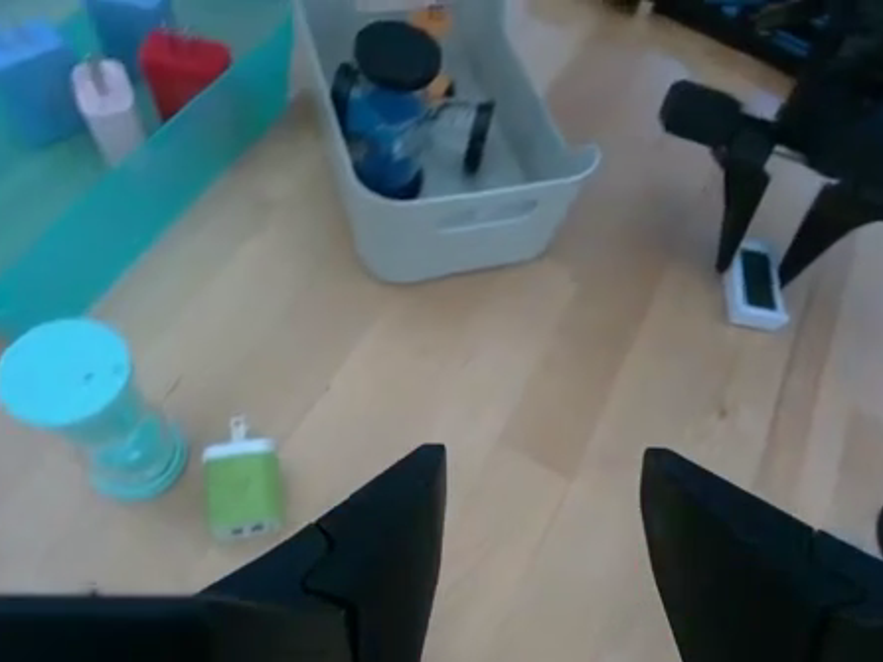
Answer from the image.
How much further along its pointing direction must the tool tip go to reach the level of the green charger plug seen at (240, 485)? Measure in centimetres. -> About 15.2 centimetres, forward only.
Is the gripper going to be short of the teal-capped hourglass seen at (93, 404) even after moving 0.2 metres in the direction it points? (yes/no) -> no
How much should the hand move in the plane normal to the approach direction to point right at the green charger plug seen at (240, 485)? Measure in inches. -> Aligning the claw with the green charger plug seen at (240, 485) in the end effector's frame takes 4.7 inches to the left and 3.7 inches down.
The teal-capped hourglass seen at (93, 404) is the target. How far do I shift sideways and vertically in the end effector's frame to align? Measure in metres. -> Move the gripper 0.149 metres to the left and 0.036 metres down.
